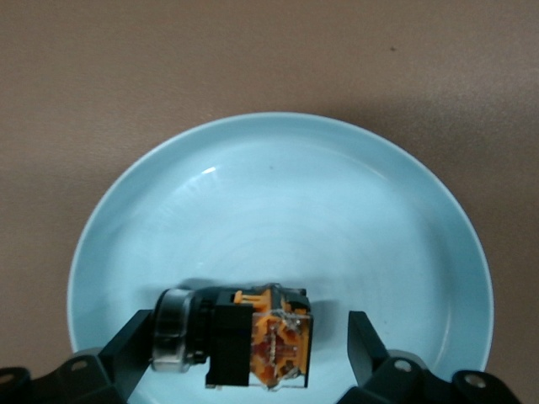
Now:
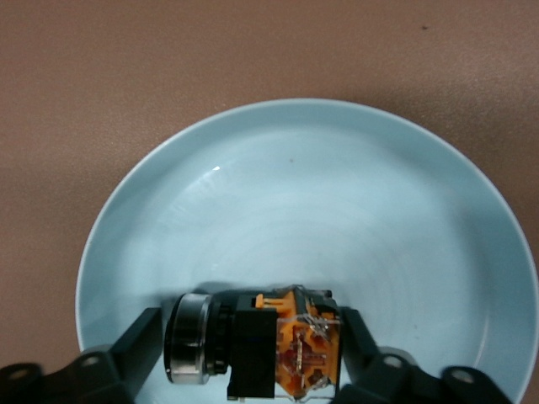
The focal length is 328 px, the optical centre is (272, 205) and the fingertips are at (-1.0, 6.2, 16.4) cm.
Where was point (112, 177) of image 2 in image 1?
[104, 180]
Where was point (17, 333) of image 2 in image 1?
[10, 327]
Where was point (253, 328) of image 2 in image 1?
[230, 321]
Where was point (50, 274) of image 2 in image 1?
[44, 272]
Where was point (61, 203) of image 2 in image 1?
[55, 204]
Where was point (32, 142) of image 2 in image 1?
[28, 146]
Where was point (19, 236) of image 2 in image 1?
[14, 235]
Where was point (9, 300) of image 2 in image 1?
[3, 295]
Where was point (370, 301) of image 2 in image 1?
[343, 299]
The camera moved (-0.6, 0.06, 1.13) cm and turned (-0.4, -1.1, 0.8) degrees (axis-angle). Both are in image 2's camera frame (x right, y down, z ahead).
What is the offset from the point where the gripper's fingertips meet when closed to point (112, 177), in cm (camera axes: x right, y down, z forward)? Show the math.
In image 1: (104, 180)
Lens distortion: small
Without the rotation = (104, 180) rotated by (0.4, 1.1, -0.8) degrees = (111, 180)
Parallax in y = 180 - 177 = 3 px, too small to triangulate
Estimated depth: about 14.5 cm
Right of the camera = (x - centre x) * depth / focal length = (112 - 272) * 14.5 / 328 = -7.1 cm
Down from the camera = (y - centre y) * depth / focal length = (177 - 205) * 14.5 / 328 = -1.2 cm
Offset = (right, down, depth) - fingertips = (-7.1, -1.2, 14.5) - (-1.0, 6.2, 16.4) = (-6.1, -7.4, -1.9) cm
Is that point where the fingertips would close? no
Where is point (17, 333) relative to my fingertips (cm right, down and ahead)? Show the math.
In image 1: (10, 327)
Lens distortion: small
Without the rotation = (10, 327) rotated by (0.4, 1.1, -0.8) degrees = (22, 326)
Parallax in y = 326 - 333 = -7 px, too small to triangulate
Estimated depth: about 16.3 cm
Right of the camera: about -12.8 cm
Down from the camera: about 6.5 cm
Offset = (right, down, depth) - fingertips = (-12.8, 6.5, 16.3) - (-1.0, 6.2, 16.4) = (-11.8, 0.3, -0.1) cm
Is that point where the fingertips would close? no
